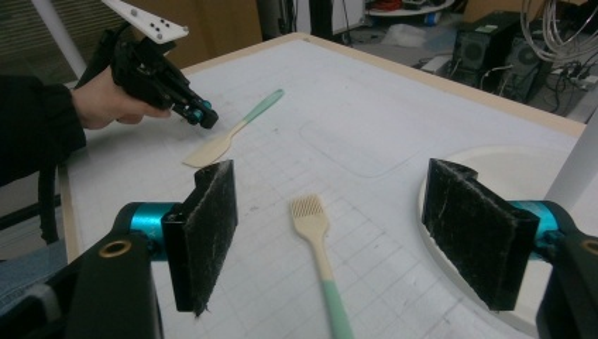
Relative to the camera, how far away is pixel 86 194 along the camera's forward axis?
1.198 ft

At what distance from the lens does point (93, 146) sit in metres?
0.450

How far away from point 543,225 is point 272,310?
20.5cm

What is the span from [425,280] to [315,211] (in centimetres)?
11.2

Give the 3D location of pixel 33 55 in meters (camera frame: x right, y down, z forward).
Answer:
(-1.778, -0.752, 2.032)

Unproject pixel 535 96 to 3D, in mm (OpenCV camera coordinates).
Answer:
(1234, -376, 1594)

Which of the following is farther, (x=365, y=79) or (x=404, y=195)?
(x=365, y=79)

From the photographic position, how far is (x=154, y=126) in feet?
1.553

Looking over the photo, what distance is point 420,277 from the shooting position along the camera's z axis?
0.242 meters

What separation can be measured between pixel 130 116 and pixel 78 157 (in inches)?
4.01

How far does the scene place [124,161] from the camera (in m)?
0.409

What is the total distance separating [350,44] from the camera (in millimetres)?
2453

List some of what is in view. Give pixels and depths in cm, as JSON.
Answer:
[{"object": "brush", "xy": [318, 247], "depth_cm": 26.8}]

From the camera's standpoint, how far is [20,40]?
1965mm

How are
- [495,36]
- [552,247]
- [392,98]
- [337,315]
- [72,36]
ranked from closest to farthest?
[552,247], [337,315], [392,98], [495,36], [72,36]

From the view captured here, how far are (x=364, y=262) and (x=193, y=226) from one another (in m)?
0.212

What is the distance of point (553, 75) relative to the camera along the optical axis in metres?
1.714

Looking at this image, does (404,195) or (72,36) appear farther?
(72,36)
